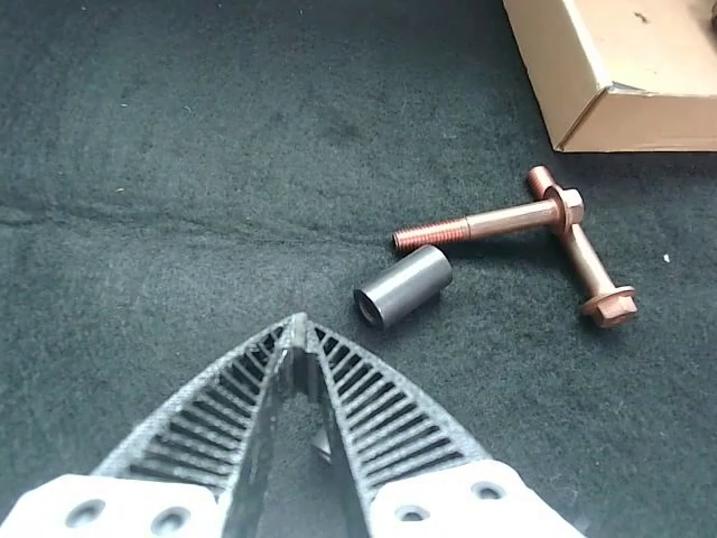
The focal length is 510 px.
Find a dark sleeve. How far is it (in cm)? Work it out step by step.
Pixel: (404, 289)
Opposite edges: (362, 315), (447, 259)
Span in pixels = √((447 − 362)² + (315 − 259)²) = 102 px
Real span ≈ 3.7 cm
Distance from the camera = focal length × real span ÷ span in pixels = 510 × 3.7 ÷ 102 = 18.5 cm
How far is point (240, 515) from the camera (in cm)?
8.1
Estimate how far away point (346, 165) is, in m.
0.211
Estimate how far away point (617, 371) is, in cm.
19.0
